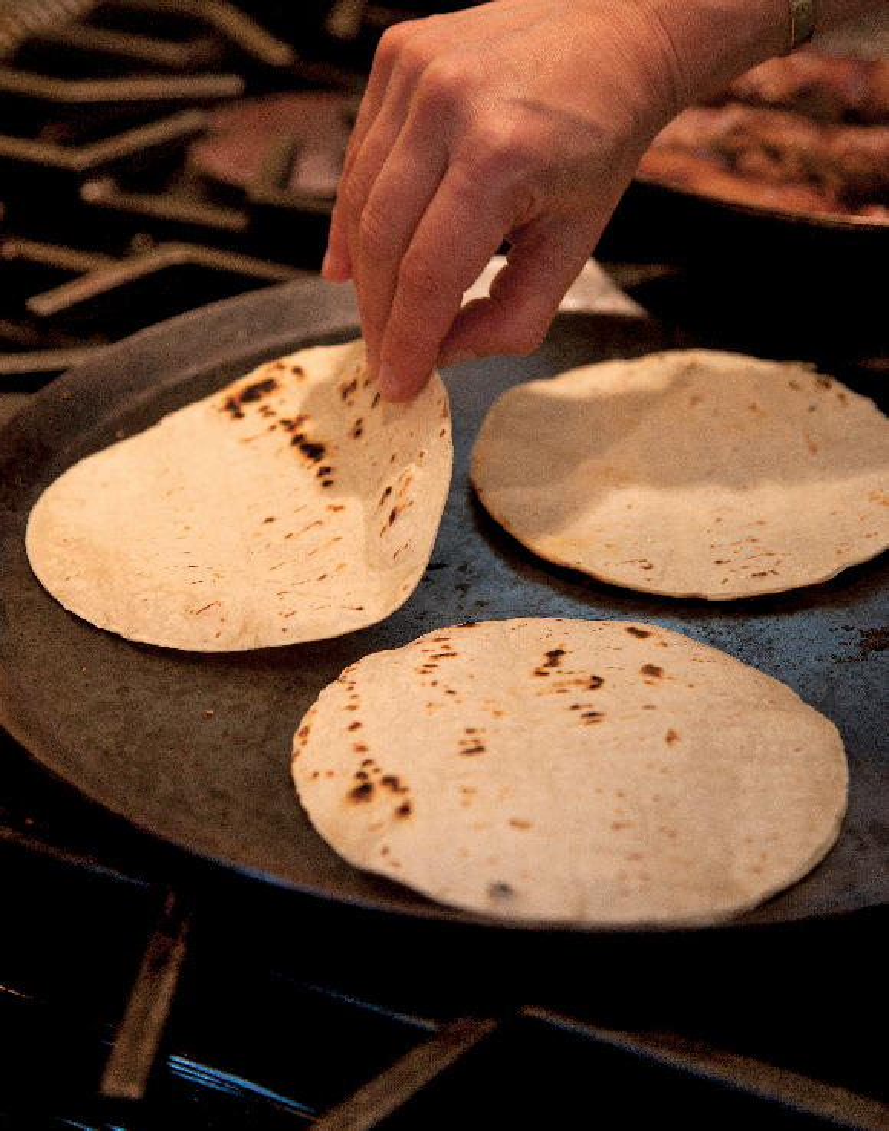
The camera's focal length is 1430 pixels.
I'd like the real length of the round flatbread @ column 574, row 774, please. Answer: 6.0 in
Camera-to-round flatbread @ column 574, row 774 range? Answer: 15.4 in
